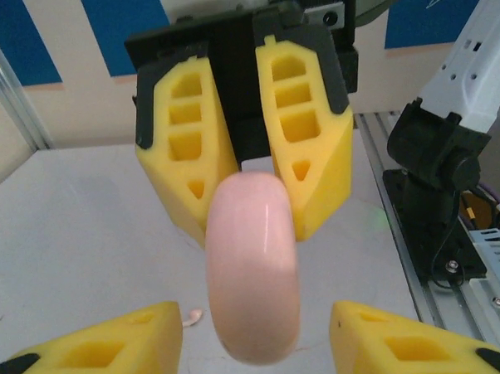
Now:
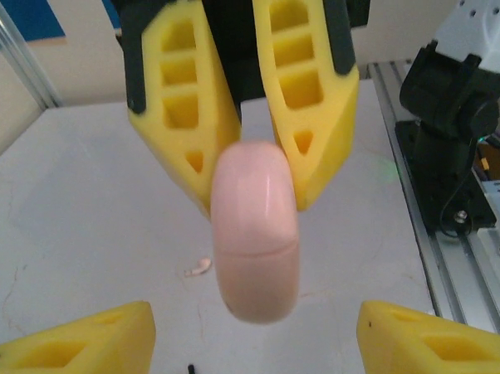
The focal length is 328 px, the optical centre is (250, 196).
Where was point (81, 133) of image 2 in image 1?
[71, 176]
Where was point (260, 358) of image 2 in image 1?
out of view
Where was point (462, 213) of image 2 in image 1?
[453, 263]
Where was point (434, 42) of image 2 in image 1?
[419, 99]
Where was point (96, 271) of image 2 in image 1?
[80, 322]
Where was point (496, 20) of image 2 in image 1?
[474, 84]
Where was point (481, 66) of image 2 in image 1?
[461, 124]
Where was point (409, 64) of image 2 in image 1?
[393, 116]
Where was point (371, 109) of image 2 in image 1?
[359, 158]
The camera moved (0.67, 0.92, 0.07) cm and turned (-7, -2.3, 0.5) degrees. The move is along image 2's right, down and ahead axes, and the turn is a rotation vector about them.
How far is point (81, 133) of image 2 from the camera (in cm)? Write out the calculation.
Same point in image 1: (71, 176)
Lens distortion: small
With the camera's turn undone = (71, 176) rotated by (7, 2.3, -0.5) degrees = (85, 138)
Disparity in y = 138 - 133 = 5 px, too small to triangulate
Depth by eye ≈ 63.4 cm
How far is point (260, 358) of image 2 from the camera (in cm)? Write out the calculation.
Same point in image 1: out of view, so can't triangulate
Depth by eye ≈ 29.5 cm
